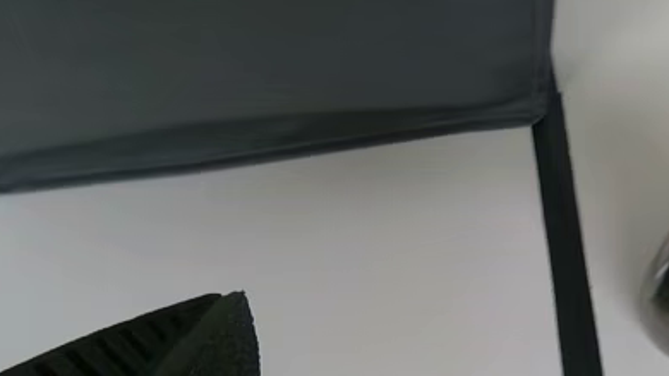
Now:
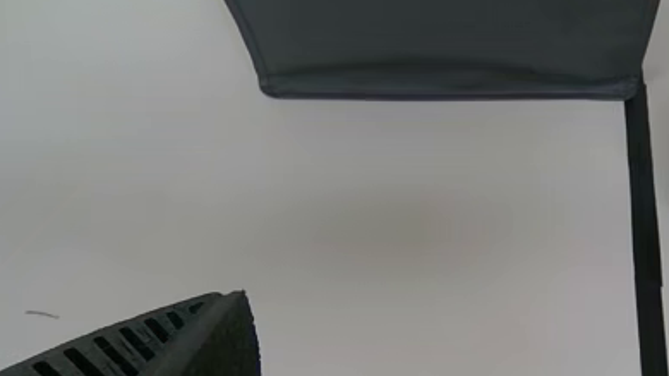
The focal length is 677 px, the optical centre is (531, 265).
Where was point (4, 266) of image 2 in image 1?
out of view
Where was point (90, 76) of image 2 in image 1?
out of view
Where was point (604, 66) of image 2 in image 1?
[494, 87]
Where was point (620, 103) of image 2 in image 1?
[524, 129]
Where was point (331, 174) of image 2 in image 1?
[102, 312]
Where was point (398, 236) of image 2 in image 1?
out of view
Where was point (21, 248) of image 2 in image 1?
out of view
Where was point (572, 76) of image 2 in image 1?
[444, 106]
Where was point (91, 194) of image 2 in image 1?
out of view
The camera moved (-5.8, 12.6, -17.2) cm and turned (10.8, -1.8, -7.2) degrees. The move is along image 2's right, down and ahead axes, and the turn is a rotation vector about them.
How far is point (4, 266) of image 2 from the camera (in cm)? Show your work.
In image 1: out of view, so can't triangulate
Depth by eye ≈ 45.6 cm
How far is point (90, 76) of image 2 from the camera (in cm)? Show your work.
In image 1: out of view, so can't triangulate
Depth by eye ≈ 52.5 cm
